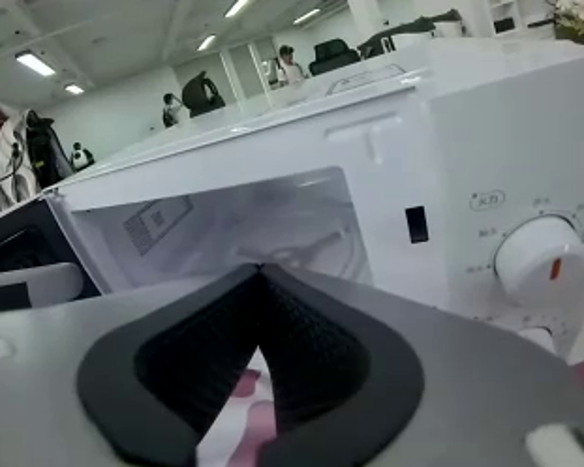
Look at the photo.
Query: Is the spot at <412, 158> at a shallower depth than the spot at <117, 173>?
Result: Yep
Query: Give me the depth of the spot at <139, 235>.
Result: 35.0 cm
Query: quick q: the spot at <216, 147> under 8 cm from the cam?
Result: Nope
Query: Along the viewing direction, how far away is the spot at <76, 8>?
Result: 157.9 cm
Query: i need the depth for the spot at <106, 197>
Result: 20.5 cm
Query: How far off is the spot at <323, 27> from whoever took this picture?
Result: 316.9 cm
Query: How far is the spot at <216, 147> away from the spot at <76, 8>?
Result: 301.9 cm
